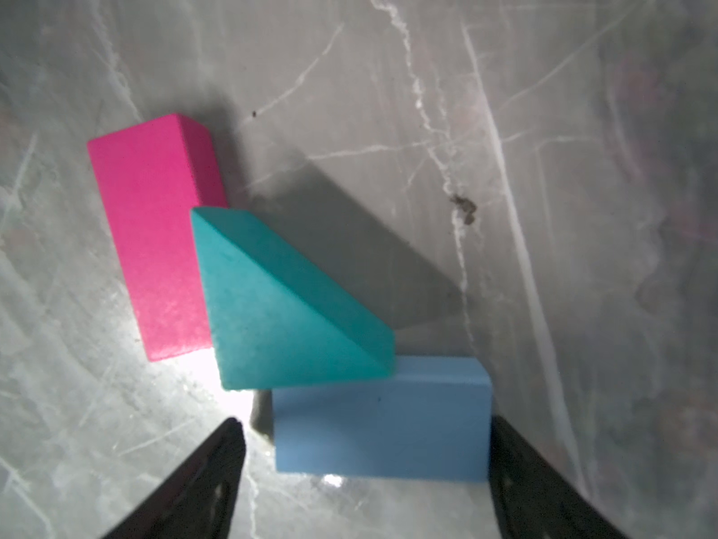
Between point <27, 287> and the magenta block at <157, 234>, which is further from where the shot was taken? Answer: point <27, 287>
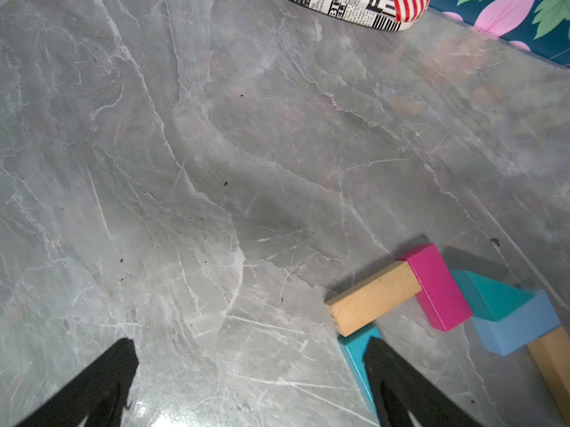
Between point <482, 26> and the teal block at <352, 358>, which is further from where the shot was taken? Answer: point <482, 26>
